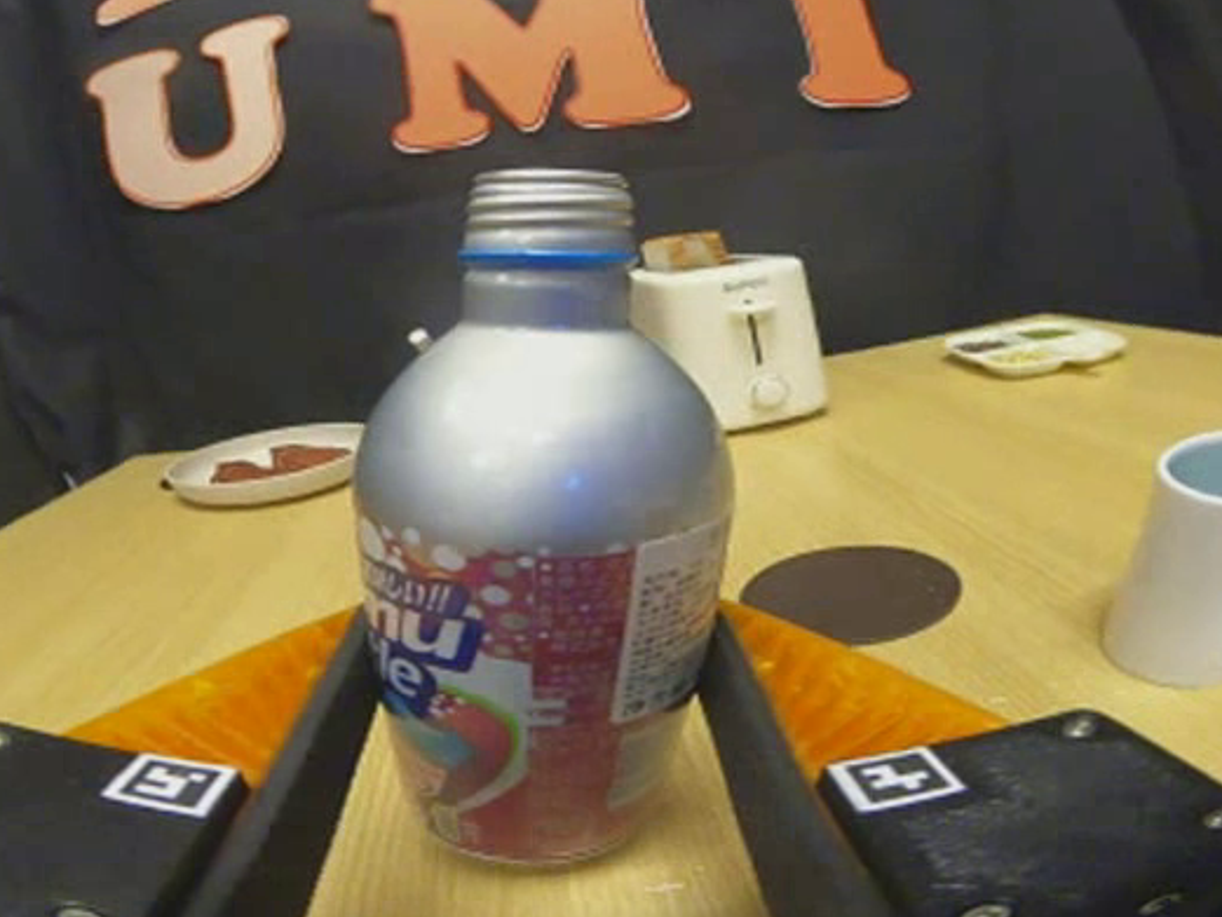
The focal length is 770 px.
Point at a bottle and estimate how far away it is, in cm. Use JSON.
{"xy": [542, 486], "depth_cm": 10.1}
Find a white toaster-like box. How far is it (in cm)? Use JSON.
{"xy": [730, 315], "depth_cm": 49.3}
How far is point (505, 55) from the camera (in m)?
0.724
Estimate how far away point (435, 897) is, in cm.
14.1
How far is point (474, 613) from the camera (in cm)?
10.5
